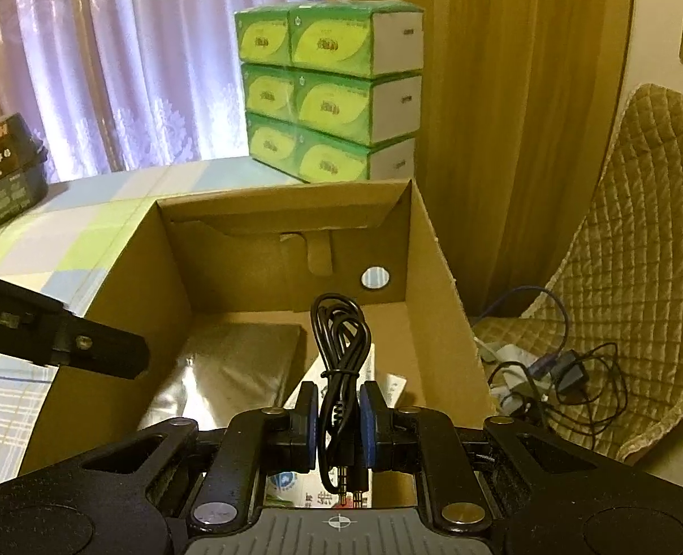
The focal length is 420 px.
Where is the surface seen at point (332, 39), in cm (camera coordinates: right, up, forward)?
(-1.0, 26.9, 42.6)

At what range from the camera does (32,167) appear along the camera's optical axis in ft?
1.90

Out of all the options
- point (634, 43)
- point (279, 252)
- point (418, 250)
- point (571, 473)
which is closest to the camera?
point (571, 473)

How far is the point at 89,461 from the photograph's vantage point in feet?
0.21

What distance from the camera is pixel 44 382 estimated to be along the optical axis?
0.34 meters

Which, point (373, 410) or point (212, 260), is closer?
point (373, 410)

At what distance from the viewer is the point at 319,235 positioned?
0.34 meters

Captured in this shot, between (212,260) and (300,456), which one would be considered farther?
(212,260)

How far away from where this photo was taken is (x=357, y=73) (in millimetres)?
426

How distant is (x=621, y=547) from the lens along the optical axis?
0.134ft

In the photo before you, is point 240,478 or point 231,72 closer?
point 240,478

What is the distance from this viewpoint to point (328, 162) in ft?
1.73

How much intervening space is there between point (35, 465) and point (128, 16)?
1540 millimetres

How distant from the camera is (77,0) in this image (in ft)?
3.38

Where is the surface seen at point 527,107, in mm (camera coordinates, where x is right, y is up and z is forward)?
(322, 295, 643)

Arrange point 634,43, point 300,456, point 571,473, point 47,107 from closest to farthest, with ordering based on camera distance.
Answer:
point 571,473 < point 300,456 < point 634,43 < point 47,107

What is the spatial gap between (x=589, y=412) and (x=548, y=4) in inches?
27.00

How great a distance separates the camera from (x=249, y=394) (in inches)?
10.71

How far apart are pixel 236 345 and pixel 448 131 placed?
534 mm

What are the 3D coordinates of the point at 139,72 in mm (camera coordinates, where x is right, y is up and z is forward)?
(-725, 749, 1284)

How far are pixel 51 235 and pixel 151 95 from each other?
1.03 m

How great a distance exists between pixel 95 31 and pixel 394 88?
1.33 metres

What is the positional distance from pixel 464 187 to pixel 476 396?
0.62 m
